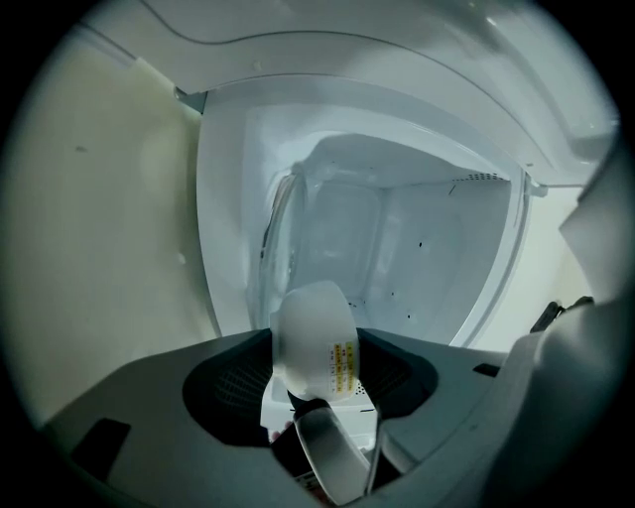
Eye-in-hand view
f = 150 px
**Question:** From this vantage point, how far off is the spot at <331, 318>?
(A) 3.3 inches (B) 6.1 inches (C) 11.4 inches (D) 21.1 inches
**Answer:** (A)

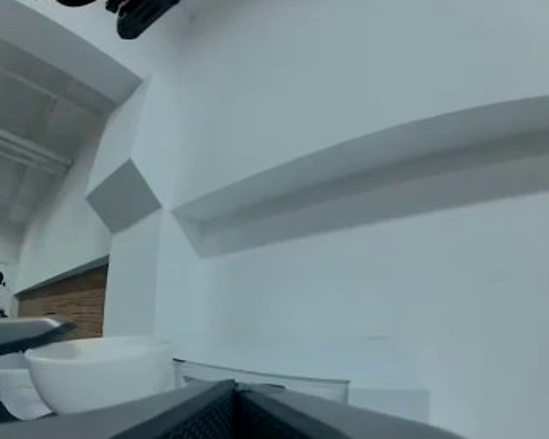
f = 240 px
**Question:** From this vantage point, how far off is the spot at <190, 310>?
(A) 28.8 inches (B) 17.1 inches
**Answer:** (A)

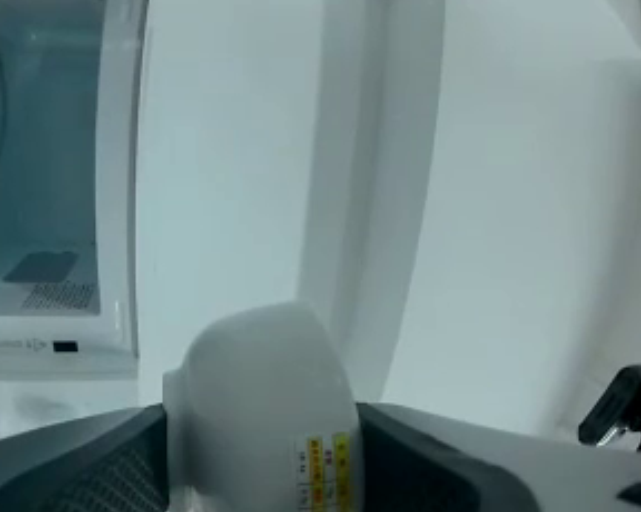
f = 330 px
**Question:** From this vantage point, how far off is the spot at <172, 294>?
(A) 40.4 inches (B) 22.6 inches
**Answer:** (B)

